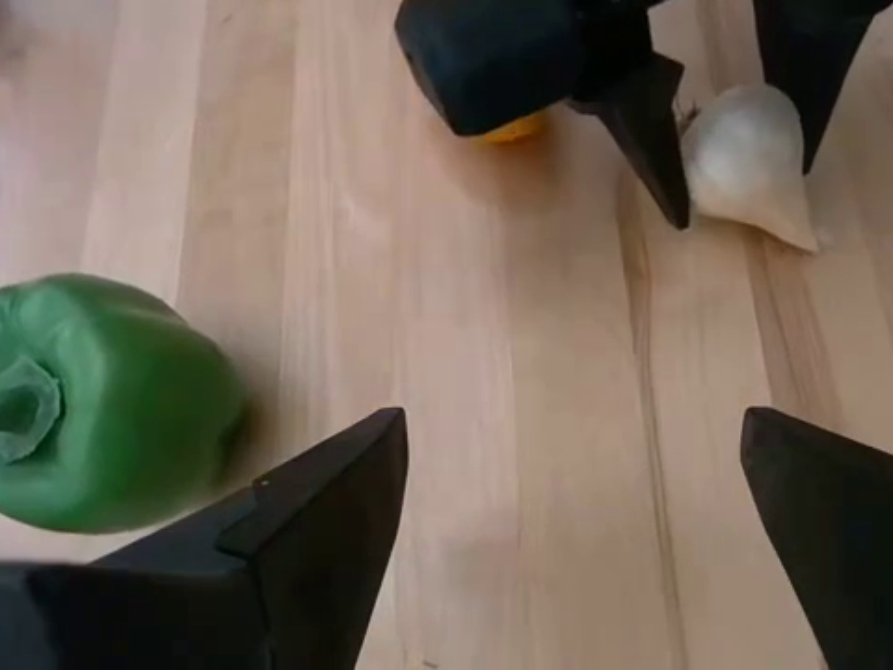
range to the green pepper (cm) ... 16.2
the green pepper left or right of hand ... left
